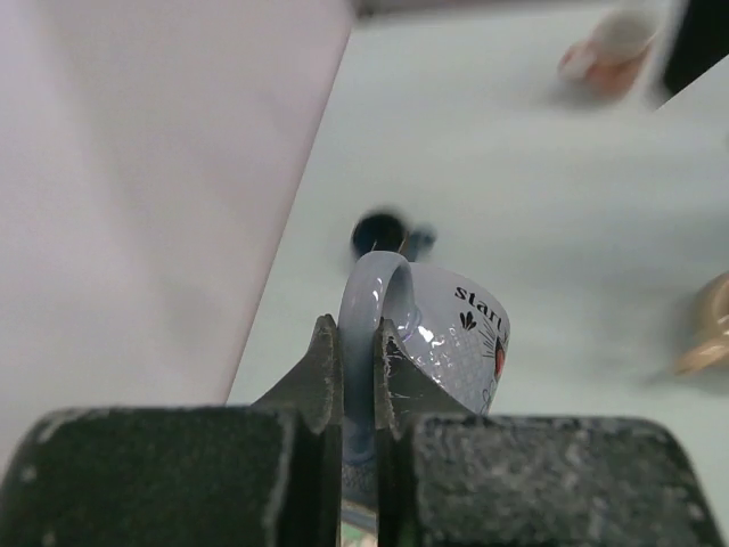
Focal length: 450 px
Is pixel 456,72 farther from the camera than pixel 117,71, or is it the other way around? Pixel 456,72.
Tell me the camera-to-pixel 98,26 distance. Around 16.3 in.
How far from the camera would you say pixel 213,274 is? Around 23.1 in.
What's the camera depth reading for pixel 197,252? Around 22.0 in.
